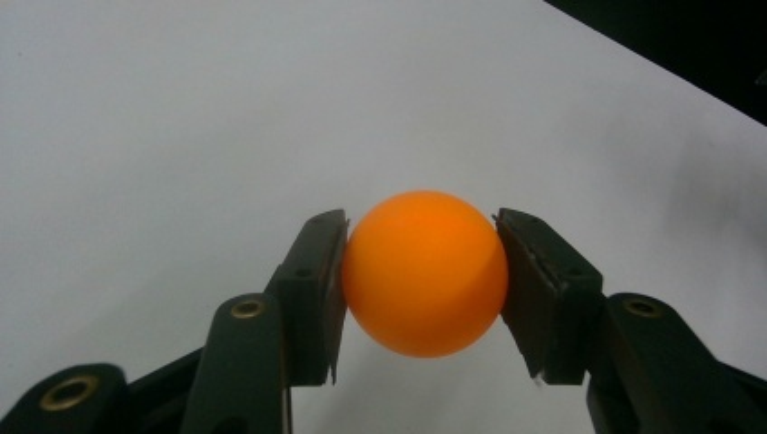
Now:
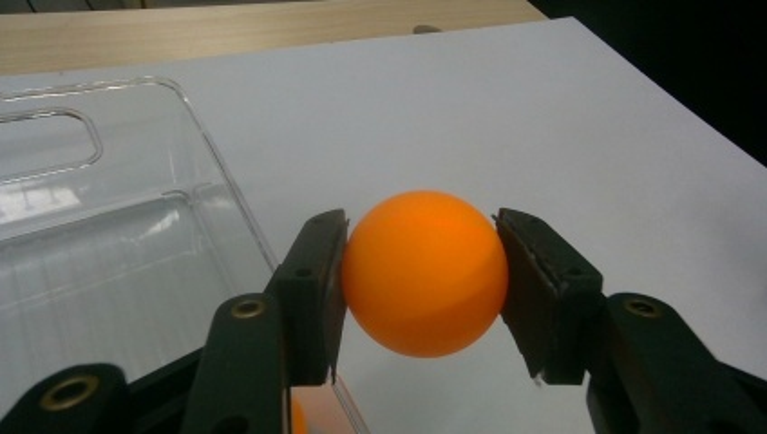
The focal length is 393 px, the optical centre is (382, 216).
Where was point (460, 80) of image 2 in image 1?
[226, 26]
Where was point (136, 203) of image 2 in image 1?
out of view
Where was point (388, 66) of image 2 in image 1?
[97, 26]
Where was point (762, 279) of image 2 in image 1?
[658, 204]
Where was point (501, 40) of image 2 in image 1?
out of view
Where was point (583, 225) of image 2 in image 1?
hidden
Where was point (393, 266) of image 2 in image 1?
moved
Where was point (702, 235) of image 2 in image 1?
[583, 166]
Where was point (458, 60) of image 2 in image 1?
out of view
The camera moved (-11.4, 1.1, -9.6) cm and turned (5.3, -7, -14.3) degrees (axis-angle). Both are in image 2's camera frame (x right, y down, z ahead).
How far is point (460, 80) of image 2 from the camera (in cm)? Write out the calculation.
Match in image 1: (226, 26)
Lens distortion: small
With the camera's turn undone = (226, 26) rotated by (-5.3, 7, 14.3) degrees = (327, 50)
Disparity in x = 327 - 460 = -133 px
Pixels from centre = 327 - 382 = -55 px
Depth = (focal length * move right - pixels from centre * move ahead) / disparity = (393 * (-11.4) - (-55) * (-9.6)) / (-133) = (-4480.2 - 528) / (-133) = -5008.2 / (-133) = 37.7 cm
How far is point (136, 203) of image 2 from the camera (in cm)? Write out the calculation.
Match in image 1: out of view, so can't triangulate
Depth by eye: about 21.1 cm
